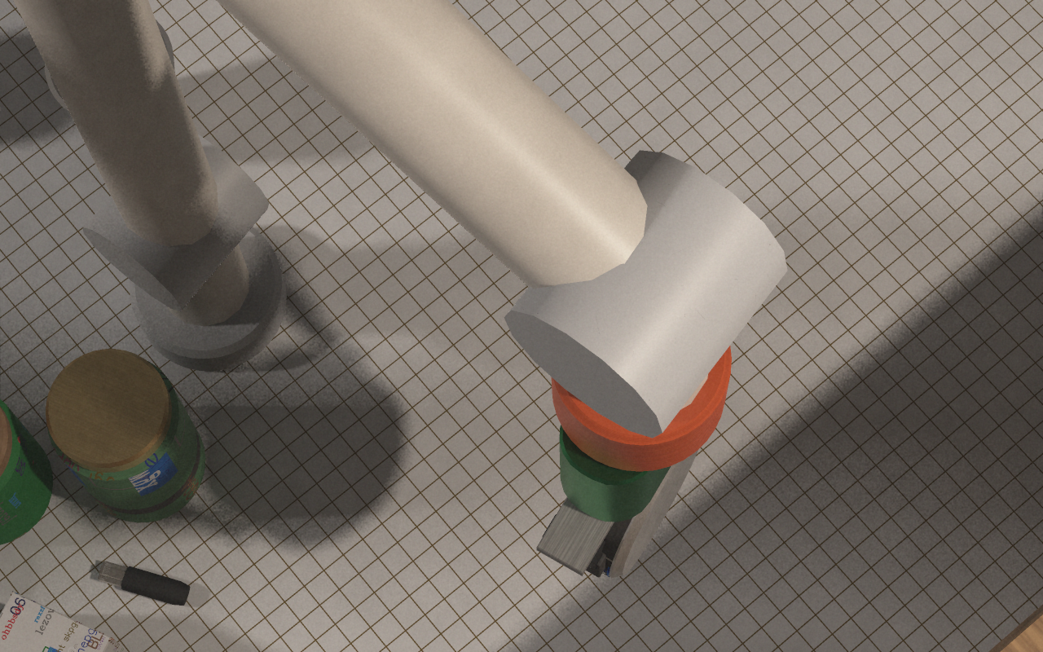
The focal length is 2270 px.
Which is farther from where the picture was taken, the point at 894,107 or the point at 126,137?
the point at 894,107

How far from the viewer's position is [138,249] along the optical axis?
1.221 metres

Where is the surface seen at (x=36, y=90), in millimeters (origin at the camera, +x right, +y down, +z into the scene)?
(-310, -150, 1450)

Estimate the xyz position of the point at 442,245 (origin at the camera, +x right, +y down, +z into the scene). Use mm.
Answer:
(-50, -50, 1418)

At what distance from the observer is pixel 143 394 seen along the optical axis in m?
1.250

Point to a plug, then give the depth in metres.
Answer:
(144,583), 1.344 metres

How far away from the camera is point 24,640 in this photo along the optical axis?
4.164 feet

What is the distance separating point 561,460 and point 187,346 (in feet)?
1.558

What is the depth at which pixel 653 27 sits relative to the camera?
1.462 metres

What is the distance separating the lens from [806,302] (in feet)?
4.615

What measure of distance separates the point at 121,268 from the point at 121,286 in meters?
0.137

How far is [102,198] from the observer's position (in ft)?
4.686

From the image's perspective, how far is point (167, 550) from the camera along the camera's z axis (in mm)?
1362

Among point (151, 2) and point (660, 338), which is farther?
point (151, 2)

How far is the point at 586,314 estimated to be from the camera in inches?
30.81

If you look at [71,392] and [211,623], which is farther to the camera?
[211,623]

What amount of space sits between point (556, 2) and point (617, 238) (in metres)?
0.704

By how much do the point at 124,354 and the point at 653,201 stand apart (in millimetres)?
534
